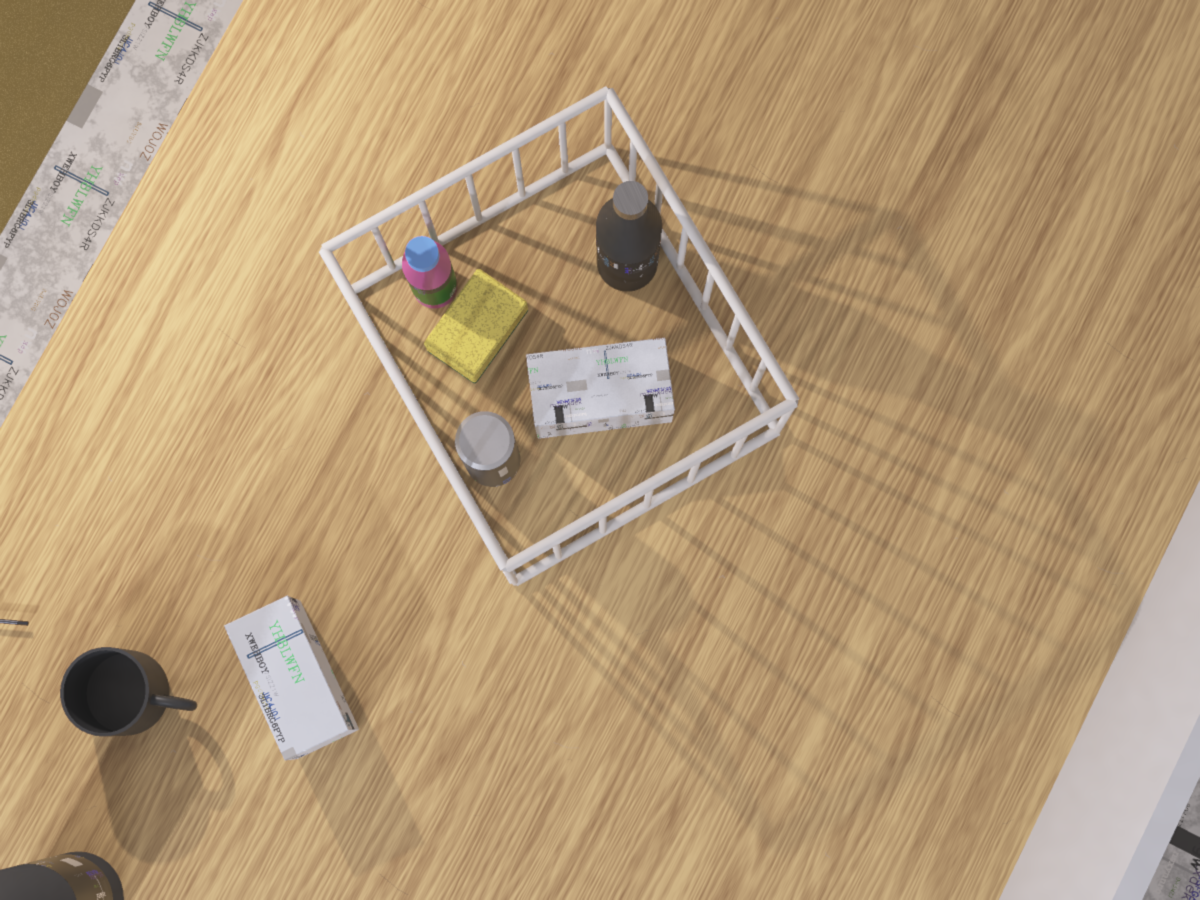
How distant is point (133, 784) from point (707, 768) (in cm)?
53.9

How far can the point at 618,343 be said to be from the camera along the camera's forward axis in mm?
1777

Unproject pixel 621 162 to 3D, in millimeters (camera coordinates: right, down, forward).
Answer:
(21, -280, 1871)

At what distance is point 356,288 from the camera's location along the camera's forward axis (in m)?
1.853

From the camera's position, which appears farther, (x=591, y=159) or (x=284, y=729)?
(x=591, y=159)

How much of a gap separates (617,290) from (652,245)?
5.72 inches

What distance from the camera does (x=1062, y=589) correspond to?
182.3cm

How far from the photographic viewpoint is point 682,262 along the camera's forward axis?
6.000 feet

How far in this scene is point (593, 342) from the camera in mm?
1857

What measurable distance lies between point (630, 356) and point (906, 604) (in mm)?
354

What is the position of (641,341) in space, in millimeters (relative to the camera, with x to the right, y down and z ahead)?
(38, -101, 1777)

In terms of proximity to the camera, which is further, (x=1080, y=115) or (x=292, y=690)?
(x=1080, y=115)

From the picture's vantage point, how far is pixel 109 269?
1.868 metres

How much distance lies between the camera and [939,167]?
188.1cm

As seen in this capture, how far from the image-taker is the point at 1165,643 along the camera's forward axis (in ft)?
5.456

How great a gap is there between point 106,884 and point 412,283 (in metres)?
0.613

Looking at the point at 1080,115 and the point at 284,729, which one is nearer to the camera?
the point at 284,729
